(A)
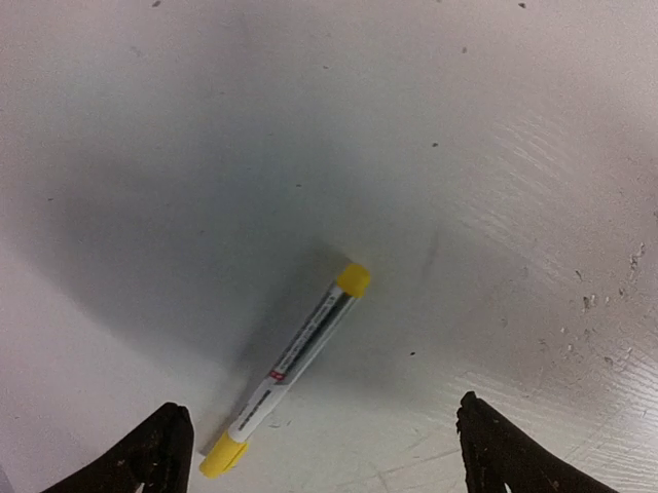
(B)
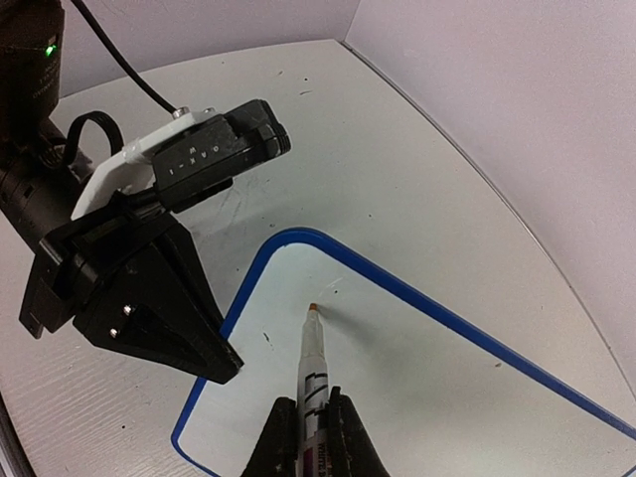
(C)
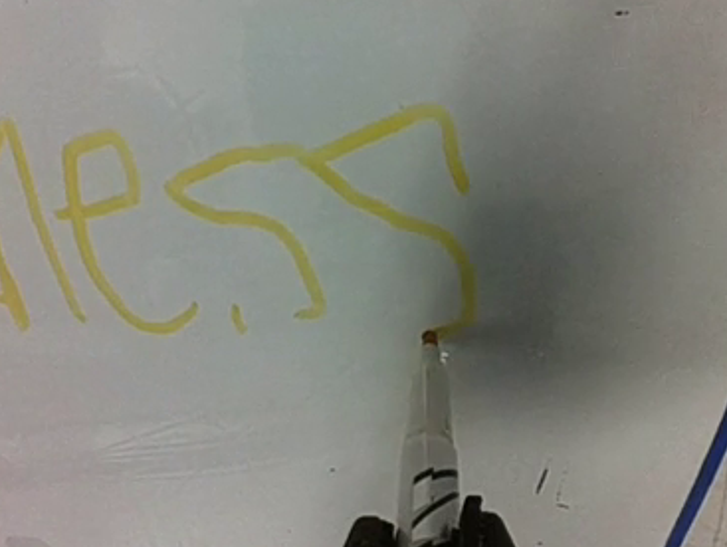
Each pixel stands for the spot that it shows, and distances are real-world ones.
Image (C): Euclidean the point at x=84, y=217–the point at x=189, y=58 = 41 mm.
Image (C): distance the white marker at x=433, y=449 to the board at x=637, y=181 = 62 mm.
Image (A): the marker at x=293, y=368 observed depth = 139 mm.
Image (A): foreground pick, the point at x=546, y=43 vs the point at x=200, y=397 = The point at x=546, y=43.
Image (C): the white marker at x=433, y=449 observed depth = 108 mm.
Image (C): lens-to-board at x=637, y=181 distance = 120 mm.
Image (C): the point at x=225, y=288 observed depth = 137 mm.
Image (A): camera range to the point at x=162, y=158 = 133 mm.
